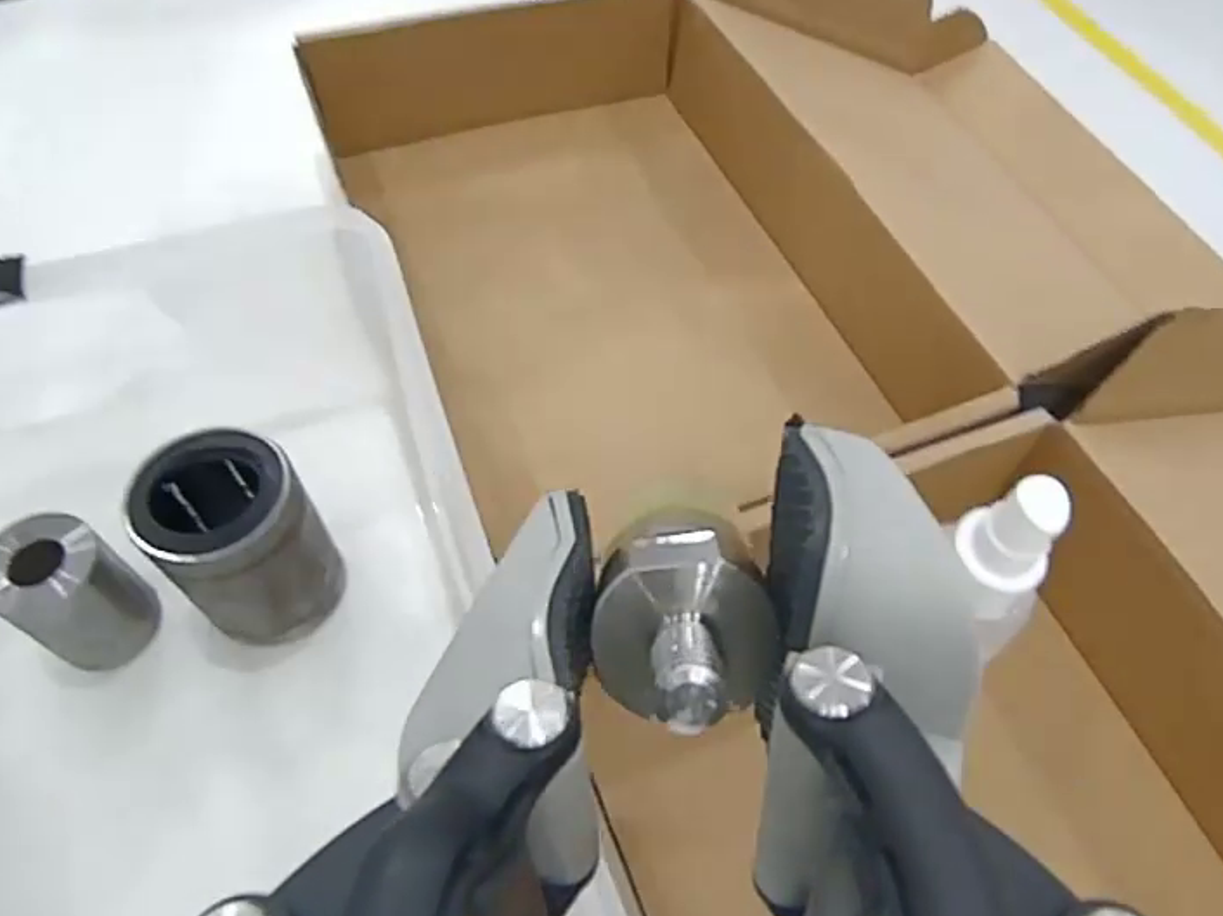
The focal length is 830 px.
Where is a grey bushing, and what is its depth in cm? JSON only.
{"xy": [64, 587], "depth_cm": 26.2}
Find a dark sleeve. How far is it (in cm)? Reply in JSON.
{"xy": [232, 542], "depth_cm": 25.5}
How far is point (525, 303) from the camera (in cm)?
40.9
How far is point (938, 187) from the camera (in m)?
0.43
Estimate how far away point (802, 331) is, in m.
0.42
